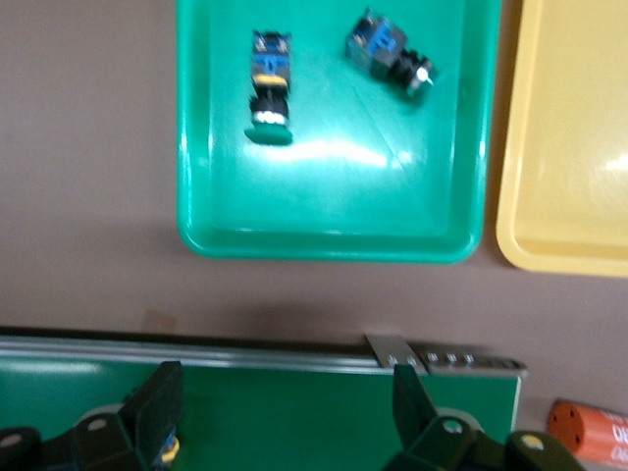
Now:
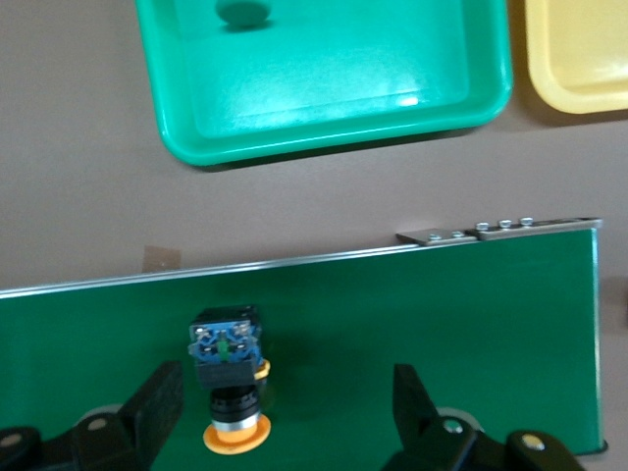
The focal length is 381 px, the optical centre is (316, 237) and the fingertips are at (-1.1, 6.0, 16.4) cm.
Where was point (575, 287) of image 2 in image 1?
[497, 424]
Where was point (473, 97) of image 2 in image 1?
[448, 236]
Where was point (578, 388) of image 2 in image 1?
out of view
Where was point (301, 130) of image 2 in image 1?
[300, 243]
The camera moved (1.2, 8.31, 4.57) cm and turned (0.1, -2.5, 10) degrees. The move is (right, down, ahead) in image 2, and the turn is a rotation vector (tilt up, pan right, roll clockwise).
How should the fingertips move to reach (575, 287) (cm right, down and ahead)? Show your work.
In image 1: (497, 424)
Lens distortion: small
Without the rotation = (497, 424) rotated by (-0.1, 2.5, -10) degrees = (549, 393)
Shift in y = 393 - 287 = 106 px
Pixels from centre = 393 - 237 = 156 px
Depth = (focal length * move down - pixels from centre * move ahead) / shift = (381 * 8.31 - 156 * 4.57) / 106 = (3166.11 - 712.92) / 106 = 2453.19 / 106 = 23.1 cm
Right of the camera ≈ 15.9 cm
Down from the camera ≈ 3.1 cm
Offset = (right, down, depth) - fingertips = (15.9, 3.1, 23.1) - (-1.1, 6.0, 16.4) = (17.0, -2.9, 6.7) cm
Between the fingers? no
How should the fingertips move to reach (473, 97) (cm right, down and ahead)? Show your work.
In image 1: (448, 236)
Lens distortion: small
Without the rotation = (448, 236) rotated by (-0.1, 2.5, -10) degrees = (465, 212)
Shift in y = 212 - 97 = 115 px
Pixels from centre = 212 - 237 = -25 px
Depth = (focal length * move down - pixels from centre * move ahead) / shift = (381 * 8.31 - (-25) * 4.57) / 115 = (3166.11 - (-114.25)) / 115 = 3280.36 / 115 = 28.5 cm
Right of the camera ≈ 11.9 cm
Down from the camera ≈ -10.6 cm
Offset = (right, down, depth) - fingertips = (11.9, -10.6, 28.5) - (-1.1, 6.0, 16.4) = (13.0, -16.6, 12.1) cm
Between the fingers? no
